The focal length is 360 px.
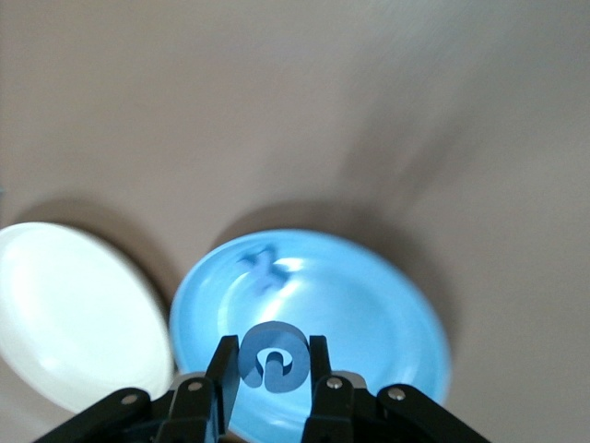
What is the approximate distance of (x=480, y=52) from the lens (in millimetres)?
190

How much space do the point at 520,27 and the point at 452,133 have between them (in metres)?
0.06

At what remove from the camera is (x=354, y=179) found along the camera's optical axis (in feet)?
0.75

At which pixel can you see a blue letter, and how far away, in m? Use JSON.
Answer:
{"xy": [271, 355], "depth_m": 0.155}

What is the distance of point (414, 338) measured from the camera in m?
0.24

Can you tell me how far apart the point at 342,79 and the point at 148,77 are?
13.0cm

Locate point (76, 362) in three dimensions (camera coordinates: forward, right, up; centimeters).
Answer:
(34.2, -21.3, -13.5)

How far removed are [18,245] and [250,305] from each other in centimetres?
21.3

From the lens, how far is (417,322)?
23.9 centimetres

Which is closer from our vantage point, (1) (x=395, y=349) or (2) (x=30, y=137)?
(1) (x=395, y=349)

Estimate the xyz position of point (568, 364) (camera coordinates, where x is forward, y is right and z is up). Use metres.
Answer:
(0.237, 0.182, -0.095)

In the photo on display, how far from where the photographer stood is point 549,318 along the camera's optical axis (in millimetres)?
230

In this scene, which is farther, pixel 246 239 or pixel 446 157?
pixel 246 239

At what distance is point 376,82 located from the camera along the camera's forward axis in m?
0.21

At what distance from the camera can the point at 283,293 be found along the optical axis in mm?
256

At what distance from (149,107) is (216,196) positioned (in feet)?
0.25

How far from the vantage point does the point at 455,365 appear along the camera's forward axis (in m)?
0.26

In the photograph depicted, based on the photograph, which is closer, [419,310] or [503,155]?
[503,155]
